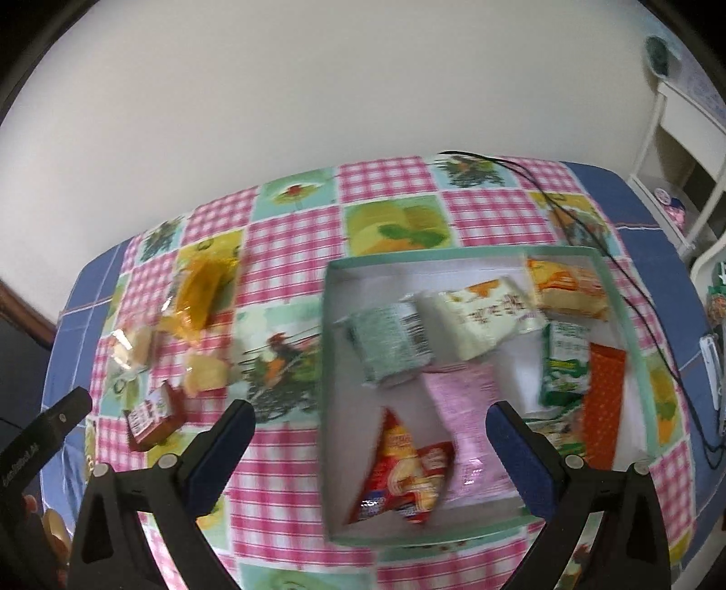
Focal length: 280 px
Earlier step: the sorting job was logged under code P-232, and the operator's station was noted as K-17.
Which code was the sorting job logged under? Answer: P-232
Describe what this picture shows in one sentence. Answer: Two dark gripper jaws reach over a table with a checked and fruit-patterned cloth, where a white tray with a green rim holds several colourful packets and a few more items lie to its left.
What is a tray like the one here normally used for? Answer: Holding or carrying things
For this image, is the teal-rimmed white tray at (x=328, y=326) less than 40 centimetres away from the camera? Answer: yes
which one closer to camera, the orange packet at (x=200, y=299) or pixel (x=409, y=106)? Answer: orange packet at (x=200, y=299)
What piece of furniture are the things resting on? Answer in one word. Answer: Table
